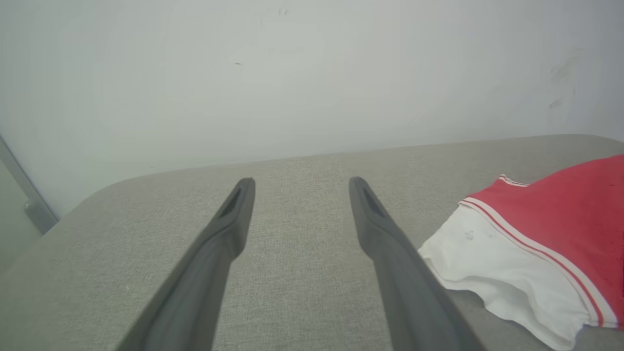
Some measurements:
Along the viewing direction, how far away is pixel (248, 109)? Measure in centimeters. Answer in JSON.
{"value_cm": 56.0}
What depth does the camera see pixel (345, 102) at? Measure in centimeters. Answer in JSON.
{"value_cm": 57.6}
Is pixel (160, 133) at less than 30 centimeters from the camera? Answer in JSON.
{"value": false}
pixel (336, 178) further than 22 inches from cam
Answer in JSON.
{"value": false}
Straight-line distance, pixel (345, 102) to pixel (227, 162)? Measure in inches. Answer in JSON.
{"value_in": 13.2}
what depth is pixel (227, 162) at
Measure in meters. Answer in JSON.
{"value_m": 0.618}
